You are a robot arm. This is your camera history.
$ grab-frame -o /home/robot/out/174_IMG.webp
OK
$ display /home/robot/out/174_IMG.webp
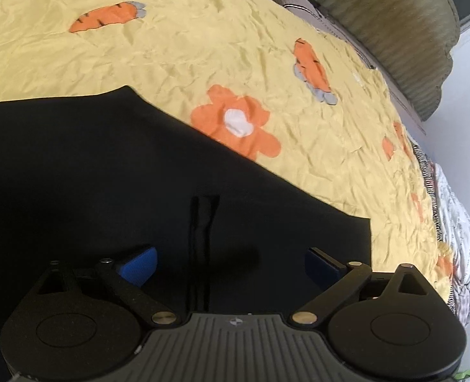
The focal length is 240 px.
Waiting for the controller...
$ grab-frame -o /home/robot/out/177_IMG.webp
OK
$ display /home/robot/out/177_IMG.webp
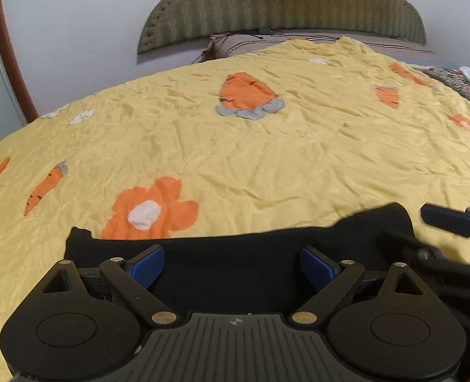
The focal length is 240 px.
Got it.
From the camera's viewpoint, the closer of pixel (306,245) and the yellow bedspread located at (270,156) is pixel (306,245).
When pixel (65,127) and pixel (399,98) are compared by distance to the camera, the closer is pixel (399,98).
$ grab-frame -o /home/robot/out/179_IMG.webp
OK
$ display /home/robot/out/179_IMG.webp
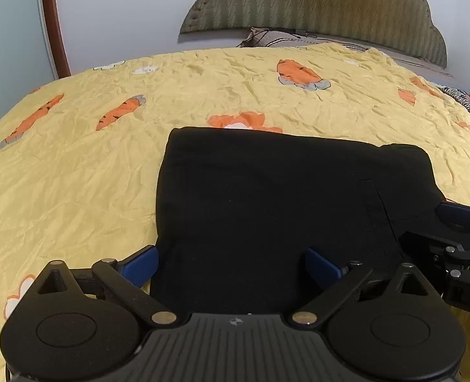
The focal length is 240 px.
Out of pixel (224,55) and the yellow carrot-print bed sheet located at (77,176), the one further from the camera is pixel (224,55).
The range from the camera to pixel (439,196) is 16.7 cm.
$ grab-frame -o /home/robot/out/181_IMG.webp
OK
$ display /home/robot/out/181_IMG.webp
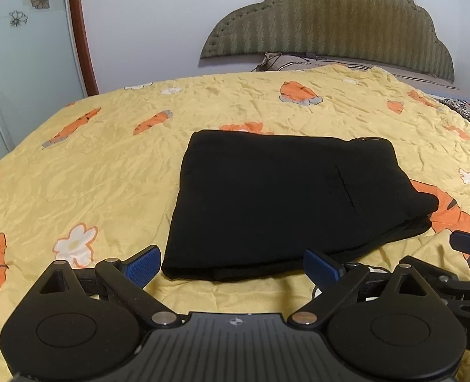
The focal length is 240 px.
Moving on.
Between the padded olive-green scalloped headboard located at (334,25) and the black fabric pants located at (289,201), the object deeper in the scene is the padded olive-green scalloped headboard.
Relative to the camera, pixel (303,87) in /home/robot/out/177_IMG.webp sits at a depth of 37.3 cm.
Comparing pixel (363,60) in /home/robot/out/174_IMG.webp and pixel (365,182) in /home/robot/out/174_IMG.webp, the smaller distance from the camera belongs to pixel (365,182) in /home/robot/out/174_IMG.webp.
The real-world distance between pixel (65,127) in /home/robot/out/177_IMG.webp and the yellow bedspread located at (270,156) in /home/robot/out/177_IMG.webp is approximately 43.1 cm.
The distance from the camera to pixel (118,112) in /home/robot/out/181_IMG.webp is 52.2 cm.
